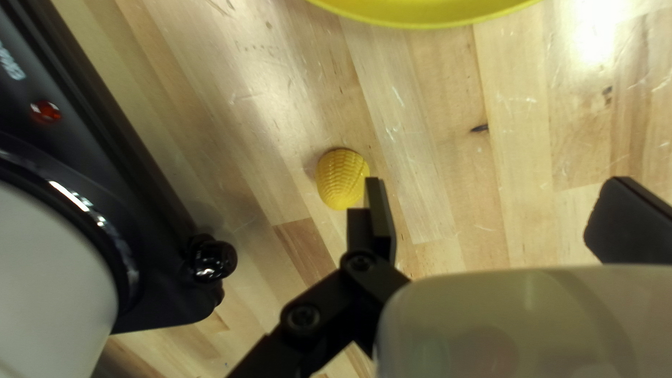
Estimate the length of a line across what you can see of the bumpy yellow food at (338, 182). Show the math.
Real size ~ 4.3 cm
Endpoints: (331, 208), (349, 149)
Apparent size = sqrt((349 - 331)**2 + (208 - 149)**2) = 62 px
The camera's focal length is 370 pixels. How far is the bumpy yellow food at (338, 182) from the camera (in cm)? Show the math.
Distance from the camera = focal length * real size / apparent size = 370 * 4.3 / 62 = 25.7 cm
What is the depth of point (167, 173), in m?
0.285
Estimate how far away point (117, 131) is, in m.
0.226
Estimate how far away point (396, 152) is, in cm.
25.8
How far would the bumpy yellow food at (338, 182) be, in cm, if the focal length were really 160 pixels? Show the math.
Distance from the camera = focal length * real size / apparent size = 160 * 4.3 / 62 = 11.1 cm
